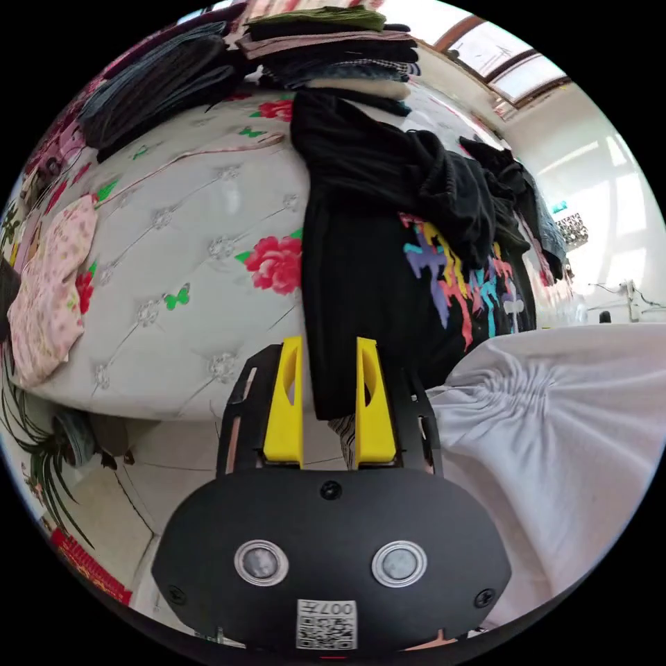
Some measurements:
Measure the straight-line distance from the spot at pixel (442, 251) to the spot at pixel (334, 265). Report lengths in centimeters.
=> It comes to 21.1 cm.
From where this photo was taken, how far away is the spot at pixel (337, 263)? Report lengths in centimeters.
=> I'd say 25.1 cm.
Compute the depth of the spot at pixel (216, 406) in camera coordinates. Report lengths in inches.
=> 8.2 in.
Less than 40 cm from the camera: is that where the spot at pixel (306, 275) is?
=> yes
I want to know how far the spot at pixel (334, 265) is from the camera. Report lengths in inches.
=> Somewhere near 9.8 in.
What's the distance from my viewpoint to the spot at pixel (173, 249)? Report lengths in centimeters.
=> Close to 19.8 cm.
